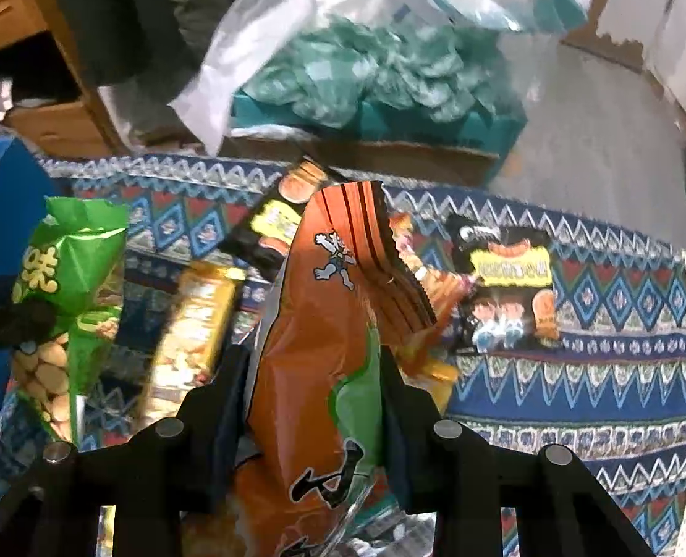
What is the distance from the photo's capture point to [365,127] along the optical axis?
41.0 cm

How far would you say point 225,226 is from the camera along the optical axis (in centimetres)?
30.2

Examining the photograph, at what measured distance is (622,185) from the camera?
0.808 metres

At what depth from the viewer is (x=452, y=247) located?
278 mm

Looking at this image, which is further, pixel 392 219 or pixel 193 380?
pixel 392 219

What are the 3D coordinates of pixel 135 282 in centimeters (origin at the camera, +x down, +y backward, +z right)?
(0.5, -27.6, -16.7)

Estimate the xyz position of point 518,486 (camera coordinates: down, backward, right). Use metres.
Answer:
(0.044, -0.066, 0.038)

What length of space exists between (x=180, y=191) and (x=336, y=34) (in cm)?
23.8

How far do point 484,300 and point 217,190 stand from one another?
23.1 centimetres

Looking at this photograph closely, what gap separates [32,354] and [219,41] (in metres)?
0.402

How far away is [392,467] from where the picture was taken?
81 mm

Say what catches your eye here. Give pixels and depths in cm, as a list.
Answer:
- black bag (510, 289): 25.5 cm
- orange bag (319, 332): 9.1 cm

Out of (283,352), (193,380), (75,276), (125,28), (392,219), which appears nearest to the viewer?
(283,352)

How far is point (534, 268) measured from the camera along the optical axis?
0.844 ft

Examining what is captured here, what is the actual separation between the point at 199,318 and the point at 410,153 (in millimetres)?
318

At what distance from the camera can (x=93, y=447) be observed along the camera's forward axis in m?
0.217

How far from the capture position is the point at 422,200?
11.66 inches

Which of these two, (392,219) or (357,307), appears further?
(392,219)
